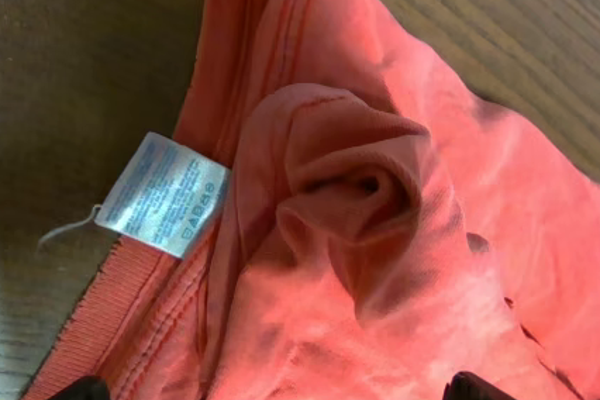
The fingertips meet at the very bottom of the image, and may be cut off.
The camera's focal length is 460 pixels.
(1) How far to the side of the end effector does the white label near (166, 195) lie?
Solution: left by 3.3 centimeters
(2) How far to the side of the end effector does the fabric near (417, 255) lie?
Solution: right by 4.2 centimeters
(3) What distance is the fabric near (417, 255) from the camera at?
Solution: 13.7 centimeters
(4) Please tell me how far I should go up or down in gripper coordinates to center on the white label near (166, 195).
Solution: up by 2.3 centimeters
